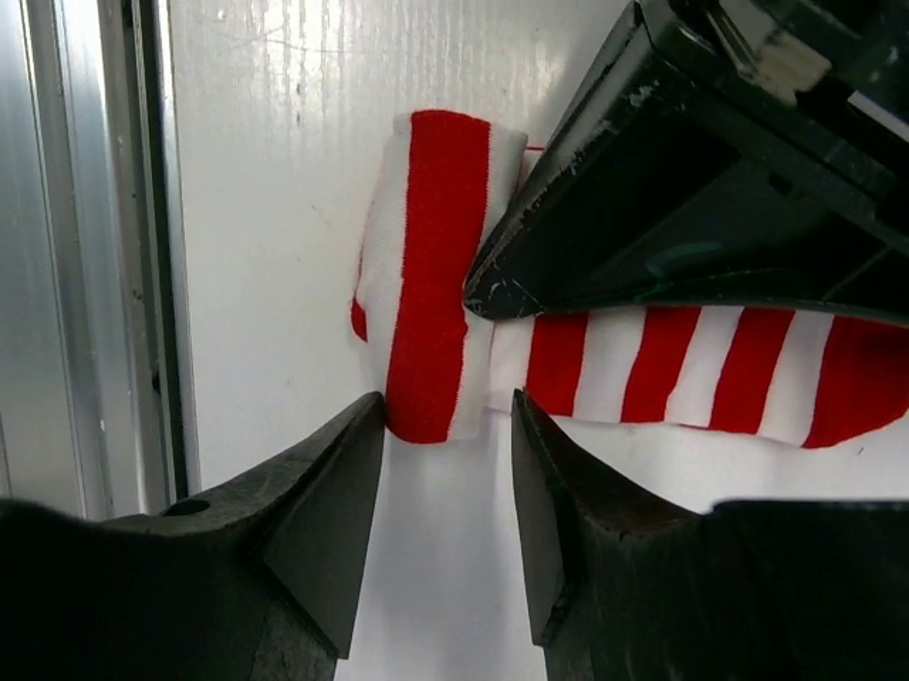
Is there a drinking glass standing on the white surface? No, there is no drinking glass on the white surface.
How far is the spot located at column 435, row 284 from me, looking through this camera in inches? approx. 5.9 inches
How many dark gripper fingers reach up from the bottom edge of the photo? Two dark gripper fingers reach up from the bottom edge.
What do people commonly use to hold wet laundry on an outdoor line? Clothes pegs
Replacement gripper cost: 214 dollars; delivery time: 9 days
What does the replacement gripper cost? The replacement gripper costs 214 dollars.
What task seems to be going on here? Robot grippers seem to be folding or rolling a striped cloth.
